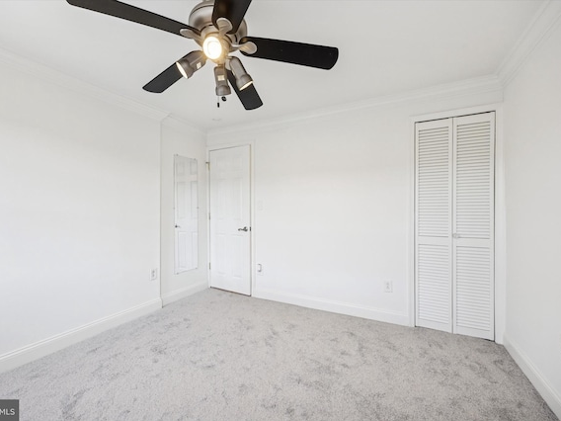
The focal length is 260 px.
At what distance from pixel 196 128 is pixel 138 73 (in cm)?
150

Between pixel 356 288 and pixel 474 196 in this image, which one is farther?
pixel 356 288

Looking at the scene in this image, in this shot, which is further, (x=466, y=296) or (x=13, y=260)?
(x=466, y=296)

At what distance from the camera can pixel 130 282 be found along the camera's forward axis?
2788 millimetres

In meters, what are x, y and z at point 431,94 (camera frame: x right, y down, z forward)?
(1.46, -1.14, 2.65)

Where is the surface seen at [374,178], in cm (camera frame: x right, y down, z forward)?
(102, -35, 293)

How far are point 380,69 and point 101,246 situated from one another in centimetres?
305

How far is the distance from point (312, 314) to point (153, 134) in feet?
9.24

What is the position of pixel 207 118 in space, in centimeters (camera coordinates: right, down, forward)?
(-95, -119, 334)

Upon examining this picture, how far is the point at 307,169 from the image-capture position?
3268 mm

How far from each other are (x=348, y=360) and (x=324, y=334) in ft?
1.47

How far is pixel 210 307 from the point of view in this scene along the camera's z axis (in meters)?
3.16

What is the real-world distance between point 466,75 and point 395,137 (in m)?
0.74

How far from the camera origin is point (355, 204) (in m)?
3.02

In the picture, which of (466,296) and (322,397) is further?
(466,296)

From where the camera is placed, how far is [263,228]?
355 cm

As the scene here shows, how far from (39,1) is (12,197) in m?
1.37

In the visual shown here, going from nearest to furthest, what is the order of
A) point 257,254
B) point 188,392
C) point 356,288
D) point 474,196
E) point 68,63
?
1. point 188,392
2. point 68,63
3. point 474,196
4. point 356,288
5. point 257,254

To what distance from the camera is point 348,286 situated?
3.06 metres

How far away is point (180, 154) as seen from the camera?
3.48 m

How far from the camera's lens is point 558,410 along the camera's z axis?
161cm

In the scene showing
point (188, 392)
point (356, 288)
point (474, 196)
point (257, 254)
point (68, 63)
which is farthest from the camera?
point (257, 254)

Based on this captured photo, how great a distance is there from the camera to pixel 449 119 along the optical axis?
8.63 ft
